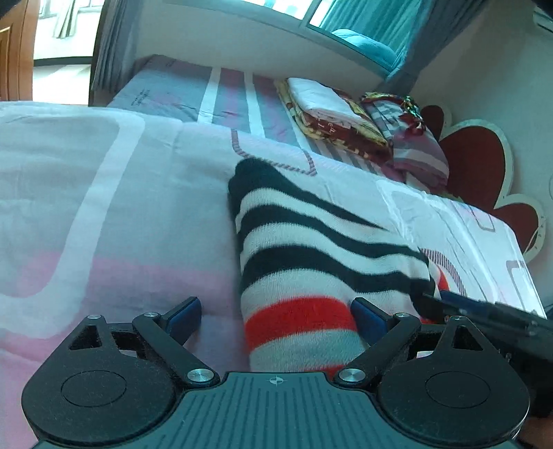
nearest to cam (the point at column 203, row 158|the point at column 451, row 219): The point at column 203, row 158.
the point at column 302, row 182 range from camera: 251 mm.
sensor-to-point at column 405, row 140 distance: 1220 mm.
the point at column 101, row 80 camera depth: 972 mm.
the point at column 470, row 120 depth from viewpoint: 1303 mm.
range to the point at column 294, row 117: 1103 mm.
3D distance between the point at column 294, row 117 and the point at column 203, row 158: 1006 mm.
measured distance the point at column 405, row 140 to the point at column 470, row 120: 708 mm.
